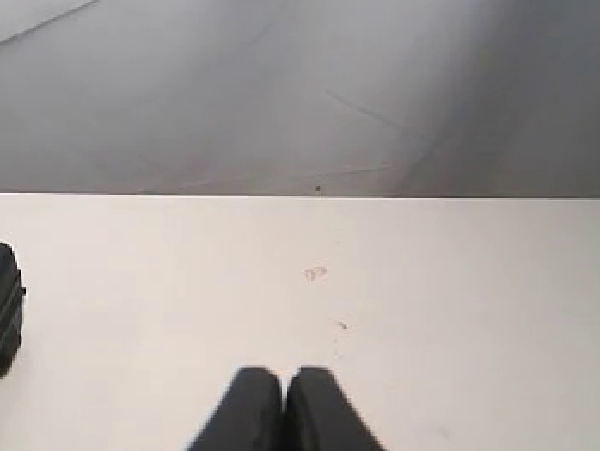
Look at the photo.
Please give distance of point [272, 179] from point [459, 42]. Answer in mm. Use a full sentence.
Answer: From point [272, 179] to point [459, 42] it is 271 millimeters.
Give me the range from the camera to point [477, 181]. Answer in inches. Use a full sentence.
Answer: The range from the camera to point [477, 181] is 41.6 inches.
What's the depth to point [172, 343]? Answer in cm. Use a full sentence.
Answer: Looking through the camera, point [172, 343] is about 51.8 centimeters away.
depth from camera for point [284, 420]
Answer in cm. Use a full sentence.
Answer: Relative to the camera, point [284, 420] sits at a depth of 10.0 centimeters.
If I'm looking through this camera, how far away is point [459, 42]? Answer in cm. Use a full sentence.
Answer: The depth of point [459, 42] is 98.2 centimeters.
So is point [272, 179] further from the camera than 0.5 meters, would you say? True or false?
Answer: true
